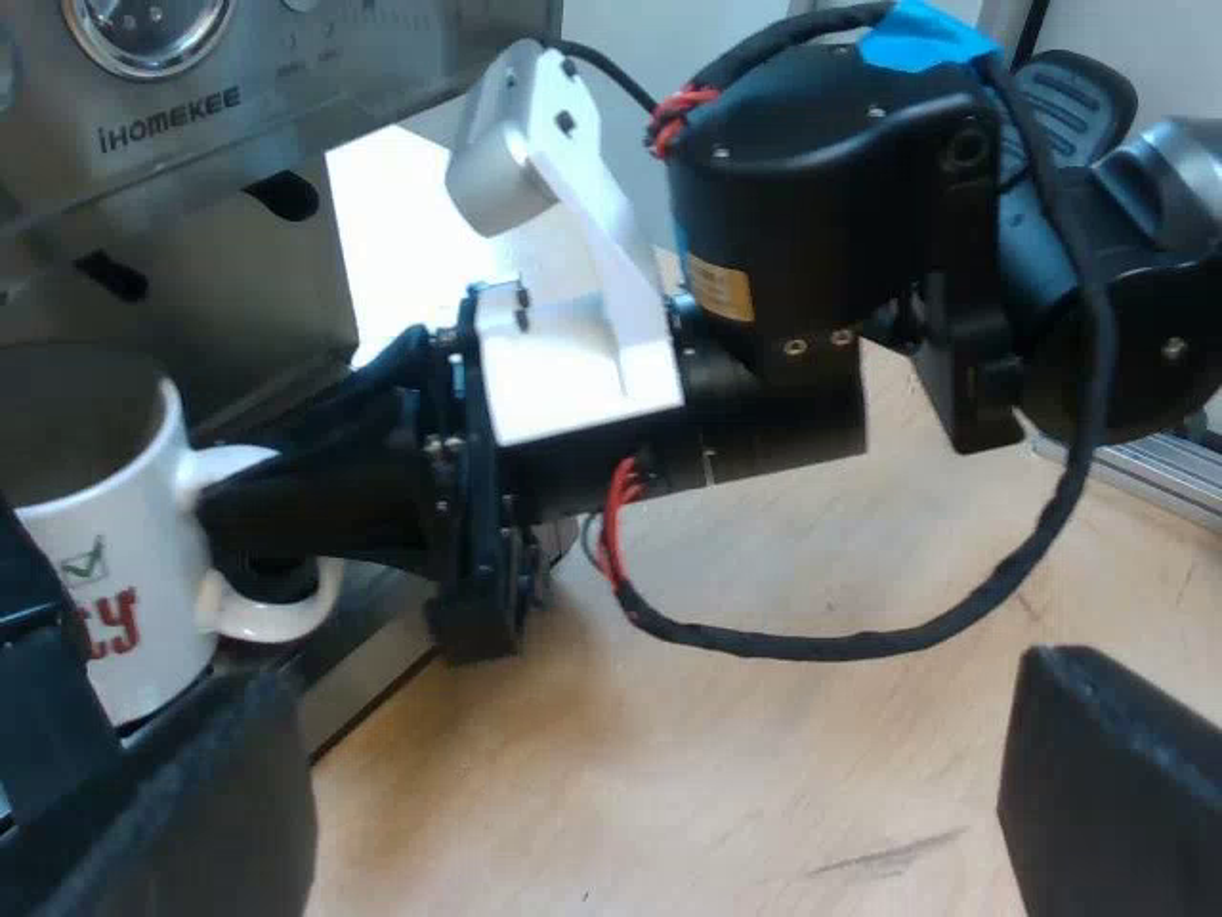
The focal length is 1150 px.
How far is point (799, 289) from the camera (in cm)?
27.3
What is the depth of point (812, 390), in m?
0.301
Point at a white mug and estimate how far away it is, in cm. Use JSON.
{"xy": [121, 530], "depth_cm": 31.7}
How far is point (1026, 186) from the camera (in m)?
0.294
